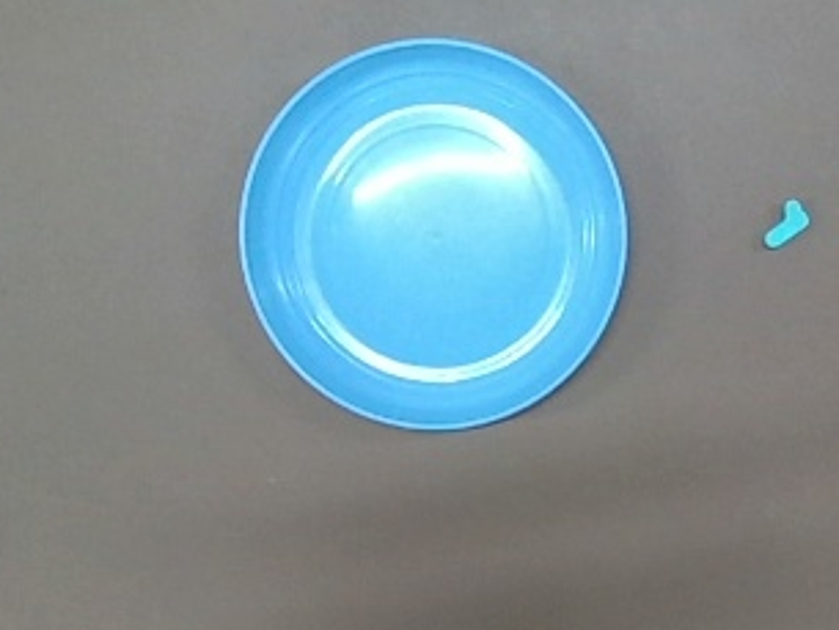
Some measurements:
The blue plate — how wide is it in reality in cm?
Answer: 19.8 cm
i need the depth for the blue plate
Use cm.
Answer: 56.0 cm
